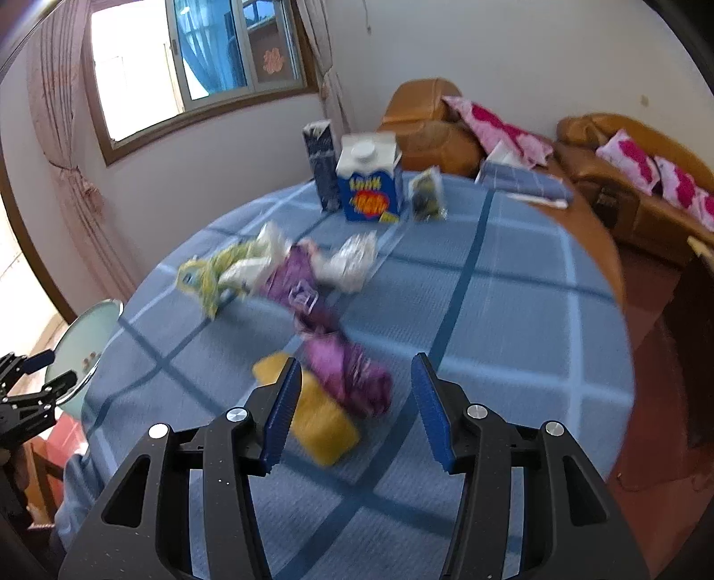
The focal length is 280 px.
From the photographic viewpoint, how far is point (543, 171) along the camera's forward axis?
3.768 ft

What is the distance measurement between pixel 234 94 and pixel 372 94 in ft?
4.265

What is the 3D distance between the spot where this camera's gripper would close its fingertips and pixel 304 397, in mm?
41

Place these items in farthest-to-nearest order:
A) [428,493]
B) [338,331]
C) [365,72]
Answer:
[365,72], [338,331], [428,493]

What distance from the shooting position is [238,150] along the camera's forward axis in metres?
1.492

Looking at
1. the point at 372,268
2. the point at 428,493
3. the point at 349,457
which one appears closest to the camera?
the point at 428,493

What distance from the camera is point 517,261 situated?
9.51 inches

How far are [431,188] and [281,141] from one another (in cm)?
186.8

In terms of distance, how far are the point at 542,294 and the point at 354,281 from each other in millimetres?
171

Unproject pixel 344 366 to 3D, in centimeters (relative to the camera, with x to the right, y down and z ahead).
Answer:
(-0.5, 4.0, 14.8)

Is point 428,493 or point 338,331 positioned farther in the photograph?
point 338,331

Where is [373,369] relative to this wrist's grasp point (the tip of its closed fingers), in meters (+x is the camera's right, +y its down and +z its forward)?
(0.010, 0.006, 0.020)

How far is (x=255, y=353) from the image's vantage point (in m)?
0.215

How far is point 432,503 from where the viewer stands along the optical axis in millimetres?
106

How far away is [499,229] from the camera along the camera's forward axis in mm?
289

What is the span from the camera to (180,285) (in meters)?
0.250

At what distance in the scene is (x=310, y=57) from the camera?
1.722 metres

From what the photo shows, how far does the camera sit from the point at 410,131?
1.004 meters

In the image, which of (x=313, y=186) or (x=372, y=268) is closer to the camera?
(x=372, y=268)

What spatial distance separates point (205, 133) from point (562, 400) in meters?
1.795

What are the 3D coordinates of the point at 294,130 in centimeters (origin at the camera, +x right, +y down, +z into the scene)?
(-47.0, -128.7, 188.4)

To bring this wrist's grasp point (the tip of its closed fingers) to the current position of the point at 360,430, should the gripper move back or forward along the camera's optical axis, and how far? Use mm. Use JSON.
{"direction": "forward", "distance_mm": 24}

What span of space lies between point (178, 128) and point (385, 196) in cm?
145.6

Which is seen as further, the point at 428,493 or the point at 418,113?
the point at 418,113

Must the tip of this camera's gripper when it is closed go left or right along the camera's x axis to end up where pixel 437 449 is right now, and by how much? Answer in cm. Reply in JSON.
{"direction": "right", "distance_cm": 2.5}

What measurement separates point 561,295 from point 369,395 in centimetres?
18.9

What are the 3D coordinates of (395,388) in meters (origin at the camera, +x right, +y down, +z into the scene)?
(0.028, 0.063, 0.173)
